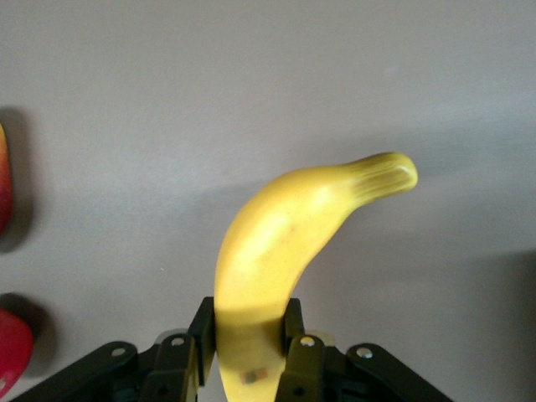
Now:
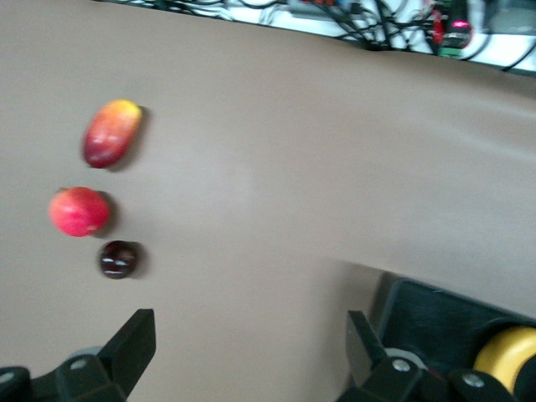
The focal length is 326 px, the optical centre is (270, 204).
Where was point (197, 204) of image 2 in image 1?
[189, 252]
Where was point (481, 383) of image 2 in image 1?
on the gripper
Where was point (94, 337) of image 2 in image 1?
out of view
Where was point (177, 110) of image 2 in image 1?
[72, 84]
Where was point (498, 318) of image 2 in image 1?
out of view
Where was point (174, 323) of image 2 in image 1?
out of view
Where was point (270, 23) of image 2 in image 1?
out of view
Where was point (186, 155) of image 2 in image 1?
[128, 166]
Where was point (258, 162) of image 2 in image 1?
[275, 123]
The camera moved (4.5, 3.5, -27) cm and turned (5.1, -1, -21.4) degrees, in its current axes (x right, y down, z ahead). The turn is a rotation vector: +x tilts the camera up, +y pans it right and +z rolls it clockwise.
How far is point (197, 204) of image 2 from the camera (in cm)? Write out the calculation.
Match in image 1: (189, 252)
Lens distortion: small
Without the rotation = (189, 252) rotated by (-5.1, 1, 21.4) degrees = (177, 249)
Disparity in y = 249 - 204 = 45 px
Pixels from centre = 249 - 204 = 45 px
Depth = (focal length * move down - pixels from centre * move ahead) / disparity = (326 * 3.5 - 45 * (-27)) / 45 = (1141 - (-1215)) / 45 = 2356 / 45 = 52.4 cm
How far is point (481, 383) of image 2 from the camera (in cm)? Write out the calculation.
Match in image 1: it moves with the camera, so can't triangulate
Depth: about 9.3 cm
